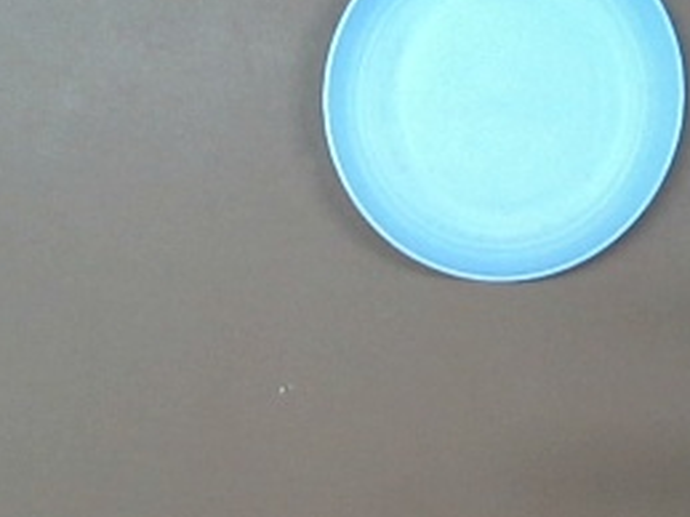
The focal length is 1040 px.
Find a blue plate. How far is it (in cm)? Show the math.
Location: (502, 97)
Opposite edges: (323, 97), (683, 97)
Apparent size = 683 - 323 = 360 px
Physical size ≈ 19.9 cm
Distance from the camera = focal length · physical size / apparent size = 1040 · 19.9 / 360 = 57.5 cm
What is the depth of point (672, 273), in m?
0.61
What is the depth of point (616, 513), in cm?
64.2
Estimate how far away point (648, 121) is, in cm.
57.9
